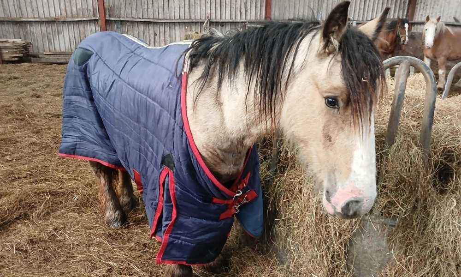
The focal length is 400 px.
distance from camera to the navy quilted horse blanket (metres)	1.88
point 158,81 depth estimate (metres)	1.89
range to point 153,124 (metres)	1.88
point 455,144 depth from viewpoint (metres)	1.83
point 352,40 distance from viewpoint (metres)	1.41
